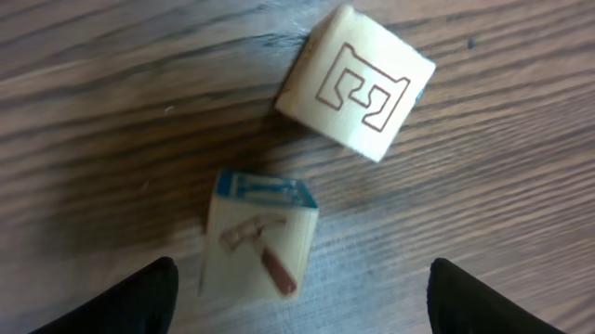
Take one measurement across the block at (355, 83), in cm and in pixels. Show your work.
Physical size ≈ 2.9 cm
Endpoints: (326, 135), (385, 30)
Size in the image = sqrt((385 - 326)^2 + (135 - 30)^2) = 120 px
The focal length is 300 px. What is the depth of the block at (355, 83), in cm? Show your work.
Distance from the camera = focal length * physical size / size in the image = 300 * 2.9 / 120 = 7.2 cm
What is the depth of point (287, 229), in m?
0.083
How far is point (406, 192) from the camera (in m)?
0.120
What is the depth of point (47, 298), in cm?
10.7
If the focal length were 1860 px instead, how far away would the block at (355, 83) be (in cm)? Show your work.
Distance from the camera = focal length * physical size / size in the image = 1860 * 2.9 / 120 = 45.0 cm
